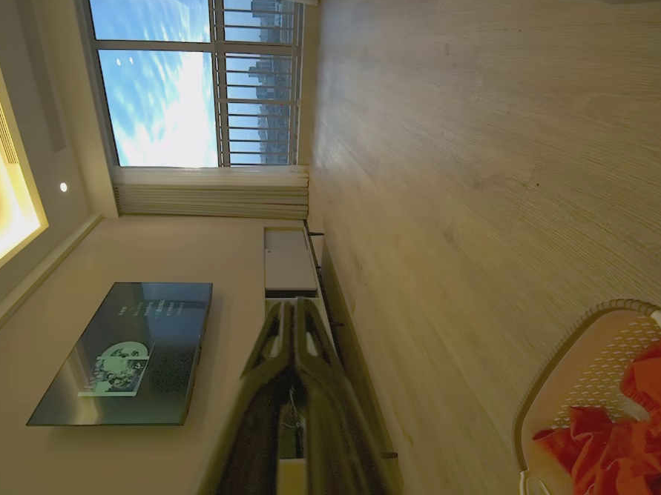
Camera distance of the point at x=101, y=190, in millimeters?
Around 3784 millimeters.
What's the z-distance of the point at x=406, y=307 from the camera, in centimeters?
138.2 centimeters.
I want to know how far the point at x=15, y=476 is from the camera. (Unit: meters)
Around 1.465 meters.
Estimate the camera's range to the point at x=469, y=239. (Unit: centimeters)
Close to 96.9 centimeters.
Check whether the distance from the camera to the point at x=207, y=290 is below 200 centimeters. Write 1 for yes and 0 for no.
0
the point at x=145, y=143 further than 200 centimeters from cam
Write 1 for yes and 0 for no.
1
